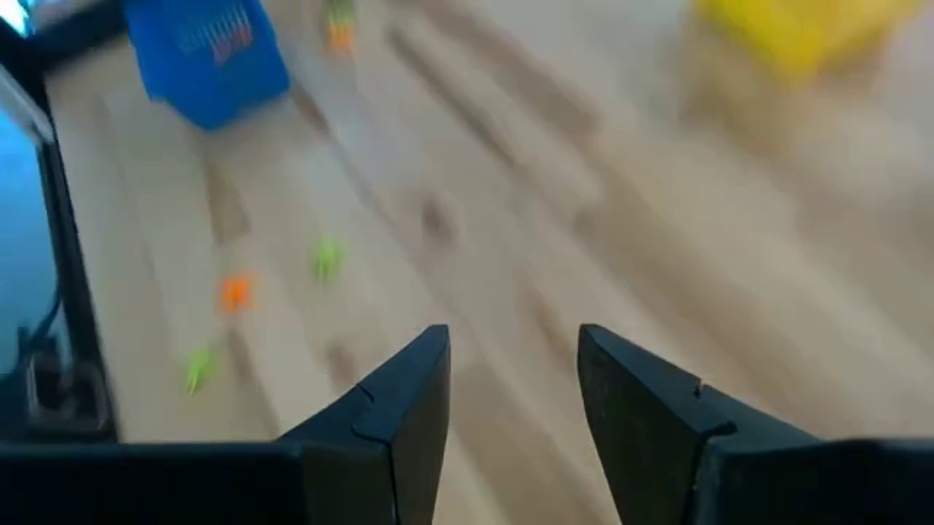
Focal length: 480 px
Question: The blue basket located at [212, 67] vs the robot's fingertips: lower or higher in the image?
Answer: higher

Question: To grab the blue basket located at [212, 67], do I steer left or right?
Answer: left

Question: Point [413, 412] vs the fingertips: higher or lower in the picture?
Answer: lower

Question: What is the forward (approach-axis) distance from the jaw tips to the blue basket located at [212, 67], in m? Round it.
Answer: 0.32 m

